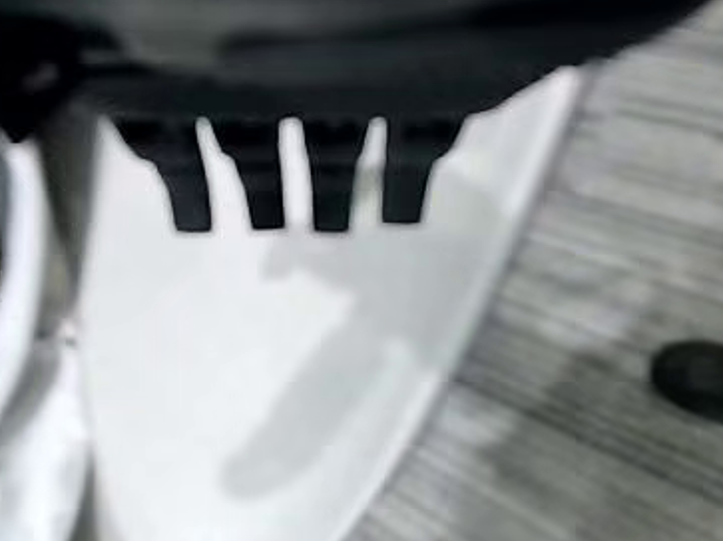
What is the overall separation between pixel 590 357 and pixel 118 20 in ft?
2.029

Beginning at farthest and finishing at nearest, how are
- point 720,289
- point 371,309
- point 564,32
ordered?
point 720,289 → point 371,309 → point 564,32

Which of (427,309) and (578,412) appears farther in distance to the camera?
(578,412)

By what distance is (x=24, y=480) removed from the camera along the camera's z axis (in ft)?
1.119

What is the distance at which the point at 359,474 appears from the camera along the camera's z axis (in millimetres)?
344

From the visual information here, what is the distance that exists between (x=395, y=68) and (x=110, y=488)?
365mm

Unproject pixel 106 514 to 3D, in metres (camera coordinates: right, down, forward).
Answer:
(-0.152, 0.145, 0.355)

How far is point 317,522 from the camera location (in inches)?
13.95

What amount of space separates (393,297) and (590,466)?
0.413 meters

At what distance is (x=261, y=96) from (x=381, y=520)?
72.1 cm

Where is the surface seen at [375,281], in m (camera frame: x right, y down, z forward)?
(0.006, 0.005, 0.299)

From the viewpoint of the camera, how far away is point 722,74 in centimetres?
56.2

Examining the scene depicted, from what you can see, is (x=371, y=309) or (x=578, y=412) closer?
(x=371, y=309)

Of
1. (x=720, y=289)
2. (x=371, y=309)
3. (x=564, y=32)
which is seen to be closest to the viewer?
(x=564, y=32)

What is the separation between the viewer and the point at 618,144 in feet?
1.965

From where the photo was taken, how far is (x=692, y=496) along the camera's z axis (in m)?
0.577

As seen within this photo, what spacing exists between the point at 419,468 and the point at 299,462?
40.0 centimetres

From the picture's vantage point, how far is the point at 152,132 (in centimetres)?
10.4

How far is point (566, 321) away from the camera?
62.1 cm

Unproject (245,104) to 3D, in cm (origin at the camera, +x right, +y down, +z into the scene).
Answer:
(-1.6, -2.4, 8.3)

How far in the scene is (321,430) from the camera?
324mm

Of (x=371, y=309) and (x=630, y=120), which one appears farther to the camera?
(x=630, y=120)

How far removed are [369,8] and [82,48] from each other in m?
0.037
